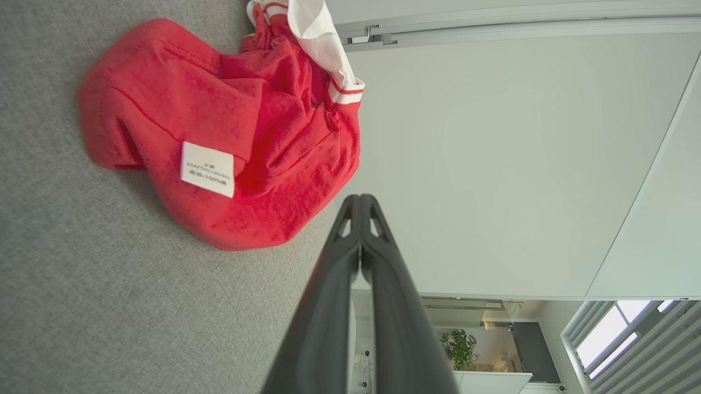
Input: How far off is the garment near x=219, y=121 from whoever took this picture?
Output: 14.0 cm
Input: If you measured straight from the spot at pixel x=217, y=92 to the garment near x=219, y=121 with a ruler, what would you get?
Output: 1.6 cm
Input: Figure out whether the spot at pixel x=310, y=234 or the spot at pixel x=615, y=238 is nearer the camera.
Output: the spot at pixel x=310, y=234
Input: Where along the depth axis is the spot at pixel x=217, y=92, counting from the camera?
Output: 14.2 cm
